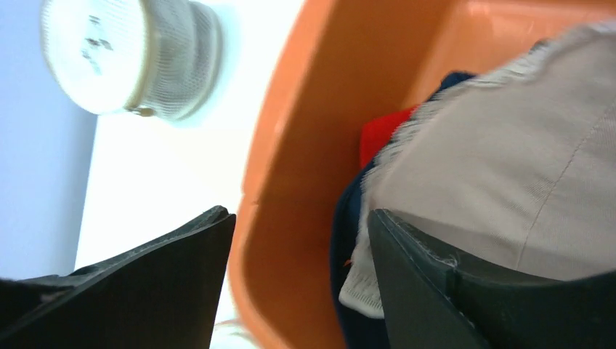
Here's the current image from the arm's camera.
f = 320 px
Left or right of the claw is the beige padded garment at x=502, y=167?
right
